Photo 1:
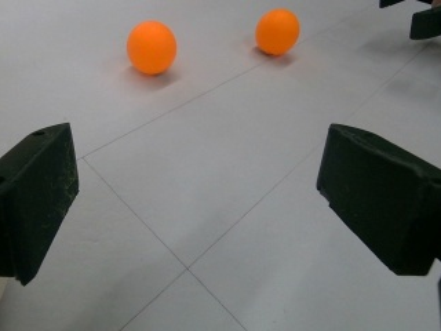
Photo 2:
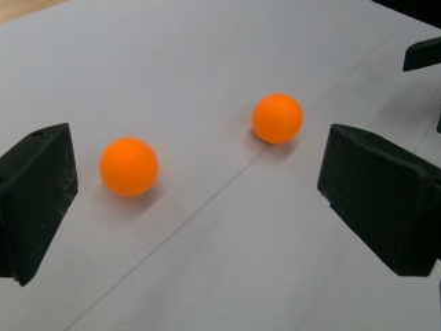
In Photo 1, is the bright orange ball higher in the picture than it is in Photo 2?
yes
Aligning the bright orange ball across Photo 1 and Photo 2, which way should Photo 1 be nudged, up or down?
down
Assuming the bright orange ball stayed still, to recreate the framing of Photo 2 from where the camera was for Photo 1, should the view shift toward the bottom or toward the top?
toward the top
